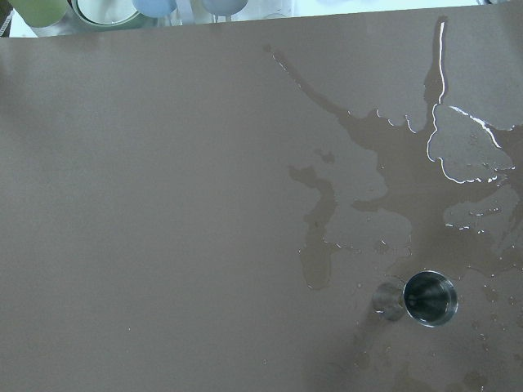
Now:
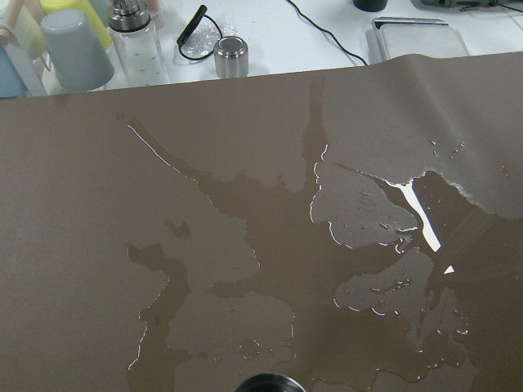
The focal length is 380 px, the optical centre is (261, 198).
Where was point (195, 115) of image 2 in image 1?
[332, 51]
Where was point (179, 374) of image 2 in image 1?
[334, 259]
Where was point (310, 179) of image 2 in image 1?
[429, 120]
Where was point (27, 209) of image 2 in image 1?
[208, 132]
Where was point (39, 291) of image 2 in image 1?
[231, 196]
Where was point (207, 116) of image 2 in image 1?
[342, 53]
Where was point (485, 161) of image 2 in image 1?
out of view
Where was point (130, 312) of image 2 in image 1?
[296, 215]
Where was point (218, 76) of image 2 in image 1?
out of view
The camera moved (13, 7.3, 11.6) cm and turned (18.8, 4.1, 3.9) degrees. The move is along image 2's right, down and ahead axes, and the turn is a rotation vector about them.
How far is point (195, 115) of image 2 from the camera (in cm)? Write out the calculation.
Match in image 1: (332, 51)
Lens distortion: small
Corrected for the turn = (332, 51) rotated by (-18.8, -4.1, -3.9) degrees = (295, 180)
Shift in x = 295 - 195 = 100 px
Pixels from centre = 295 - 261 = 34 px
Depth = (focal length * move right - pixels from centre * move ahead) / shift = (380 * 13 - 34 * 11.6) / 100 = (4940 - 394.4) / 100 = 4545.6 / 100 = 45.5 cm
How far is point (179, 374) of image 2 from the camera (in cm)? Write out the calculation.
Match in image 1: (334, 259)
Lens distortion: small
Corrected for the turn = (334, 259) rotated by (-18.8, -4.1, -3.9) degrees = (322, 393)
Shift in x = 322 - 179 = 143 px
Pixels from centre = 322 - 261 = 61 px
Depth = (focal length * move right - pixels from centre * move ahead) / shift = (380 * 13 - 61 * 11.6) / 143 = (4940 - 707.6) / 143 = 4232.4 / 143 = 29.6 cm
